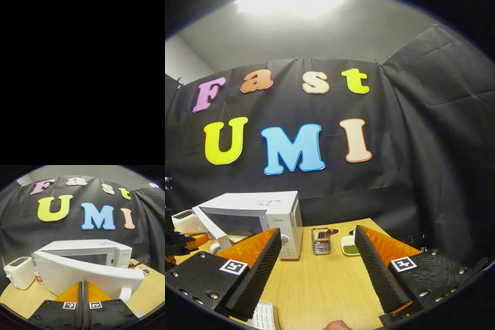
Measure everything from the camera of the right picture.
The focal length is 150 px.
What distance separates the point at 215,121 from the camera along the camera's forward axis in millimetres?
697

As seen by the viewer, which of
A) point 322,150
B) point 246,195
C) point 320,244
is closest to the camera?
point 320,244

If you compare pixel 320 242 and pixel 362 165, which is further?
pixel 362 165

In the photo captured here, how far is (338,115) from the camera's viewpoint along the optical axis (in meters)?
0.869

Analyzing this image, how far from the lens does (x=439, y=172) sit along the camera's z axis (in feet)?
2.152

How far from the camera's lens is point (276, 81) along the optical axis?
813 millimetres

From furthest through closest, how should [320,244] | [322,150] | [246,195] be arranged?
[322,150], [246,195], [320,244]

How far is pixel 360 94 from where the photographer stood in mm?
909

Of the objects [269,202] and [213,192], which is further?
[213,192]

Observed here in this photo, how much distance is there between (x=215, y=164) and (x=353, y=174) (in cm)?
84.6

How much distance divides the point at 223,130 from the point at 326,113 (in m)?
0.665

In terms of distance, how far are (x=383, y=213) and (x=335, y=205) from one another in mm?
329

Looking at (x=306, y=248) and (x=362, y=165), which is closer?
(x=306, y=248)

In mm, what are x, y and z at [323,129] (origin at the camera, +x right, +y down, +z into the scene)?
(-37, -236, 845)

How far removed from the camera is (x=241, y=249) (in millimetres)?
83

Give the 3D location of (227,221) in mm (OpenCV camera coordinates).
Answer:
(-473, 303, 517)

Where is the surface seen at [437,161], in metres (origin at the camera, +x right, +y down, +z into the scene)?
(0.610, -0.023, 0.665)

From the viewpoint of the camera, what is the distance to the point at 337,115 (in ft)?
2.849

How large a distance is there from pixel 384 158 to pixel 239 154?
2.887 ft

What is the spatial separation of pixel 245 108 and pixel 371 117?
82.7cm

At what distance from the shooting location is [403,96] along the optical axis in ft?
2.750

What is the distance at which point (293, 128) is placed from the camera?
813 mm

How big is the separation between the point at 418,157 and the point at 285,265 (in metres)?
0.918
